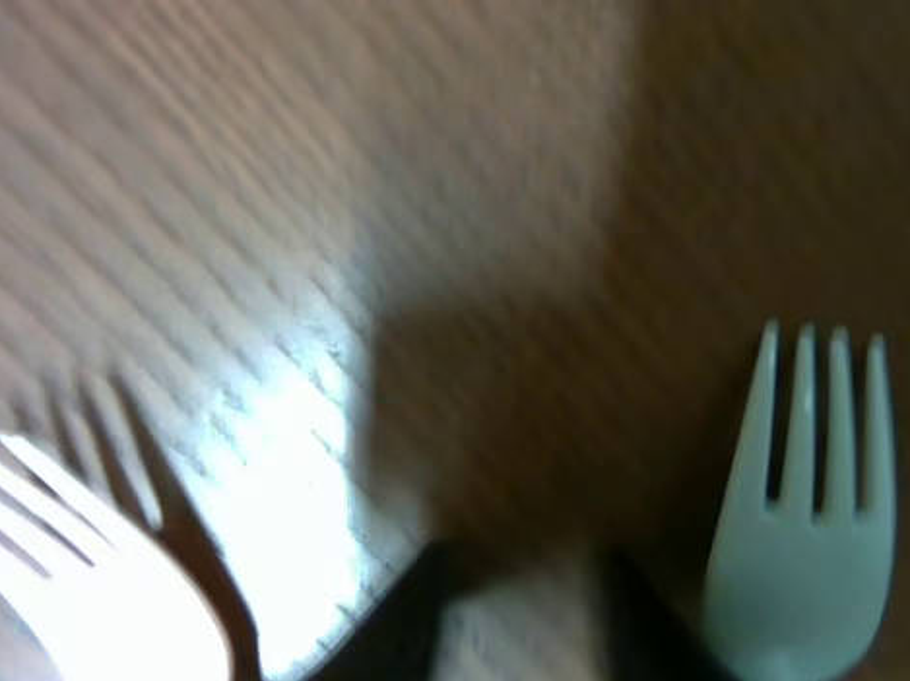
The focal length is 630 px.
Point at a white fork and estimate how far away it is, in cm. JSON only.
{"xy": [796, 583], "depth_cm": 8.4}
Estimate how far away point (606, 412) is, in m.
0.091
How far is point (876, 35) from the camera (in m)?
0.081
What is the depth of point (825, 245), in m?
0.086
